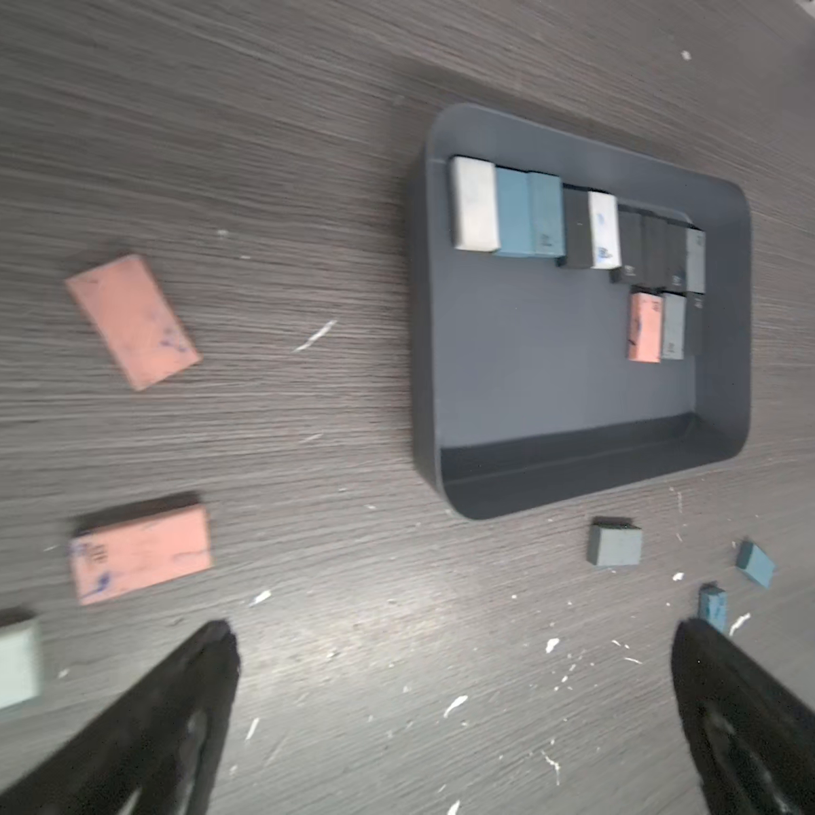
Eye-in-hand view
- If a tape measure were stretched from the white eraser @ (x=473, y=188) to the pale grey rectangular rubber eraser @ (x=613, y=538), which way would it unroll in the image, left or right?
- Right.
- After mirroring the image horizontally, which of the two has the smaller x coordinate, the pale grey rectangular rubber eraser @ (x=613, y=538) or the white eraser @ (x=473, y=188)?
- The pale grey rectangular rubber eraser.
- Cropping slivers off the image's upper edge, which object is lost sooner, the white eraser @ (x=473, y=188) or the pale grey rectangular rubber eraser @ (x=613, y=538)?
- The white eraser.
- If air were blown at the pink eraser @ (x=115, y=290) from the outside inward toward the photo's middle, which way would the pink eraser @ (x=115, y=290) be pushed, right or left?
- Right.
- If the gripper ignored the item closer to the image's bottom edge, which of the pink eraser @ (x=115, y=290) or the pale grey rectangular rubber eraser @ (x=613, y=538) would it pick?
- The pink eraser.
